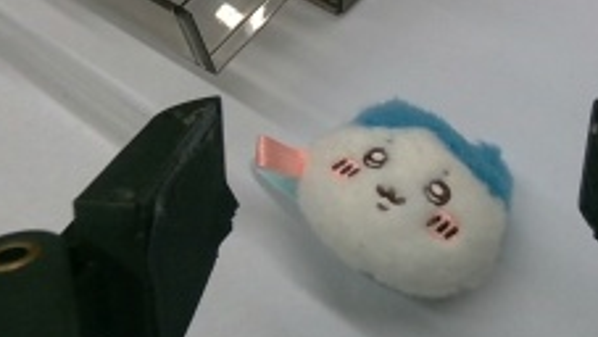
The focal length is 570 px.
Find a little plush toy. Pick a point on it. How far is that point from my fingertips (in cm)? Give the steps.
Where the fingertips would meet: at (399, 143), depth ≈ 11.2 cm
Little plush toy: at (399, 188), depth ≈ 16.3 cm
Ahead = object depth - fingertip depth = 16.3 - 11.2 = 5.1 cm
Right of the fingertips ≈ 0.4 cm
Down from the fingertips ≈ 1.7 cm
Distance = √(ahead² + right² + down²) = √(5.1² + 0.4² + 1.7²) = 5.4 cm
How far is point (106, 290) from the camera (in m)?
0.070
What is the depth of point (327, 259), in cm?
18.4
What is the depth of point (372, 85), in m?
0.226
